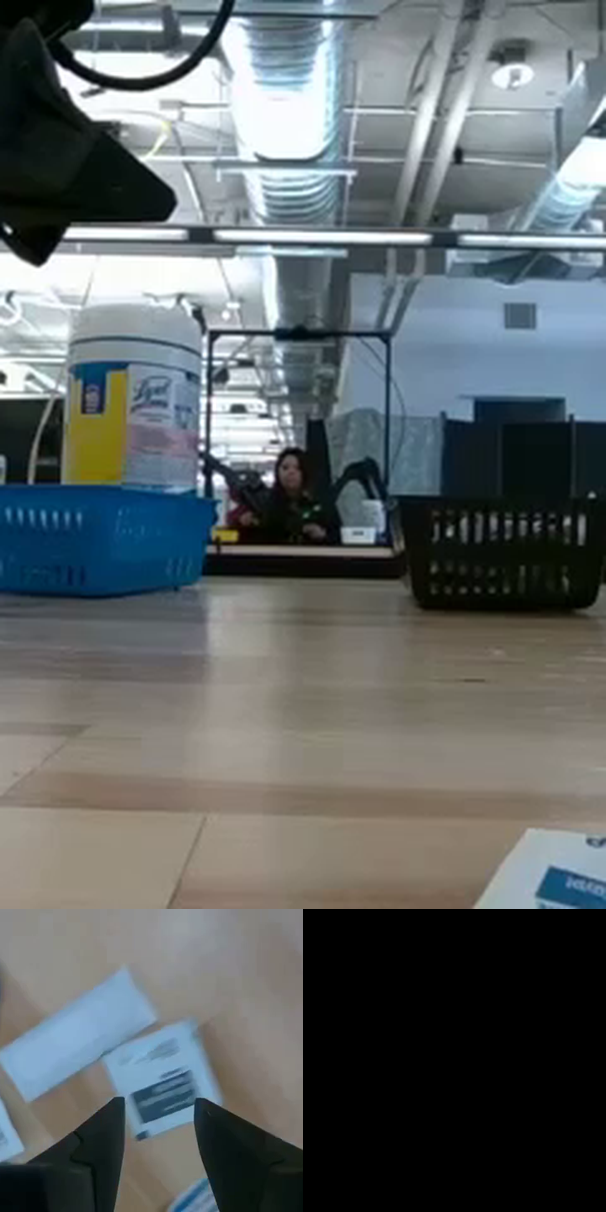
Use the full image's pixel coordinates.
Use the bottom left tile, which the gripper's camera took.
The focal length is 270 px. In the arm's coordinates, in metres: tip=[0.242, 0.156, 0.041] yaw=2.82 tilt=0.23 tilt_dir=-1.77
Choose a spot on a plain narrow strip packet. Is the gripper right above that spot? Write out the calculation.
Plain narrow strip packet: at (77, 1034)
Spot straight below the gripper: (157, 1090)
Offset right in the image: about -0.040 m
Offset up in the image: about 0.028 m
Image right, in the arm's axes = (cos(yaw), sin(yaw)) = (cos(2.82), sin(2.82)) = (-0.949, 0.316)
Image up, in the arm's axes = (-sin(yaw), cos(yaw)) = (-0.316, -0.949)
Move = offset right * image right + offset up * image up = -0.040 * (-0.949, 0.316) + 0.028 * (-0.316, -0.949) = (0.029, -0.039) m
Goal = tip + move = (0.242, 0.156) + (0.029, -0.039) = (0.271, 0.117) m
Length of the move = sqrt(0.029^2 + (-0.039)^2) = 0.049 m
Lined up (within 0.02 m)? 0.049 >= 0.02, so no
